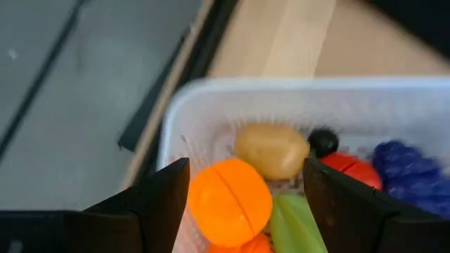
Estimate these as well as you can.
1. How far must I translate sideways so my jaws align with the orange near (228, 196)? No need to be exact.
1 cm left.
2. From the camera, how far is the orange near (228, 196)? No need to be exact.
12 cm.
